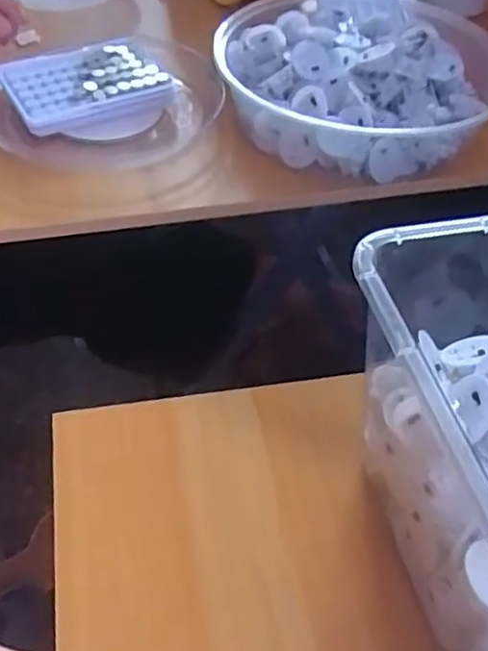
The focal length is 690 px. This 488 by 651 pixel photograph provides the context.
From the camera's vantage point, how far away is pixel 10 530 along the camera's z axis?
88.6 centimetres

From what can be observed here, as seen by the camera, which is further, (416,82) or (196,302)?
(196,302)

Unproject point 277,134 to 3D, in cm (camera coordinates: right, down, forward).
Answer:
(2.7, -15.5, 55.0)

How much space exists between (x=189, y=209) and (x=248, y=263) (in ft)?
1.22

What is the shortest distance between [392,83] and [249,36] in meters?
0.13

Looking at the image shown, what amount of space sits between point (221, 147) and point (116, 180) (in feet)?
0.32

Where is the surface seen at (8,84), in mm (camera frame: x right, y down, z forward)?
(-200, -205, 571)

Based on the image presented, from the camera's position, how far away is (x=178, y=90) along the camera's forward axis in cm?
59.7

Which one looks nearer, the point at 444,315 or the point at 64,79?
the point at 444,315

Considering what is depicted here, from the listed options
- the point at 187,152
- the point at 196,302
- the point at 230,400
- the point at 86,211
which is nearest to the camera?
the point at 230,400

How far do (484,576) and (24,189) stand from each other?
399mm

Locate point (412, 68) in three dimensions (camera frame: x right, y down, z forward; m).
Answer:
(0.141, -0.216, 0.575)

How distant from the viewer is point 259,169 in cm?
55.3

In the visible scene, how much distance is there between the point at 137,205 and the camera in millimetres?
506

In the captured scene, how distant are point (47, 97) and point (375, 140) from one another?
27.3 cm

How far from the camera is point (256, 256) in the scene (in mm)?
871

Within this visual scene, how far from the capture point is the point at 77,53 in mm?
601

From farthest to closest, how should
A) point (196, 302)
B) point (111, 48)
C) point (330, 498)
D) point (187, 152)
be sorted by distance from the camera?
point (196, 302)
point (111, 48)
point (187, 152)
point (330, 498)

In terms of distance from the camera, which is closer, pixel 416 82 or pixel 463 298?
pixel 463 298

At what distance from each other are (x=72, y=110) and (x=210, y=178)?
0.13m

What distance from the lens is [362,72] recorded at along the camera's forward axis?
594mm

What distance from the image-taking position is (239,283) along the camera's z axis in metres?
0.89

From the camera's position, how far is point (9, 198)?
0.50 metres
